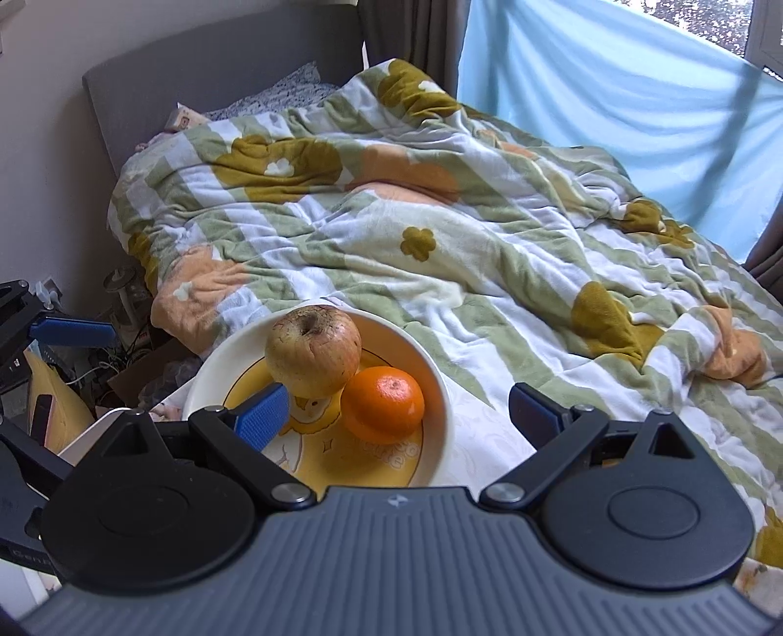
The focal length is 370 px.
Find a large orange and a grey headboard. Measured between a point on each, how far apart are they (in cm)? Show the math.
Large orange: at (381, 402), depth ≈ 23.0 cm
Grey headboard: at (208, 67), depth ≈ 84.7 cm
Difference in the image plane ≈ 97.2 cm
Depth difference = 84.7 − 23.0 = 61.7 cm
Distance = √(difference in the image plane² + depth difference²) = √(97.2² + 61.7²) = 115.1 cm
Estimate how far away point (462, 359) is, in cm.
49.9
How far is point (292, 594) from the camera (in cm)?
3.4
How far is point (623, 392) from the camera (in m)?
0.409
